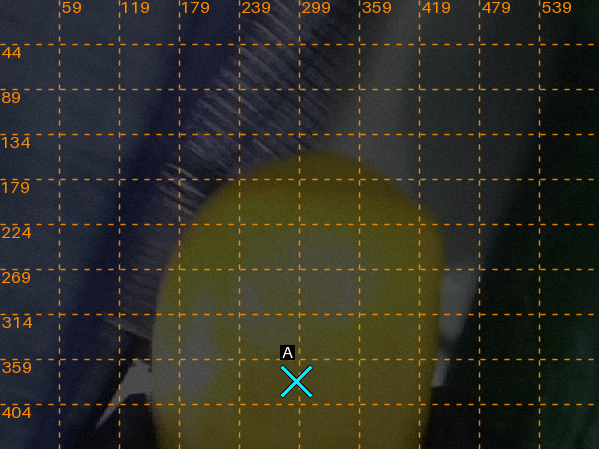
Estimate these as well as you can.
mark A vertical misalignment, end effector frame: up by 2 centimeters
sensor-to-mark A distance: 10 centimeters
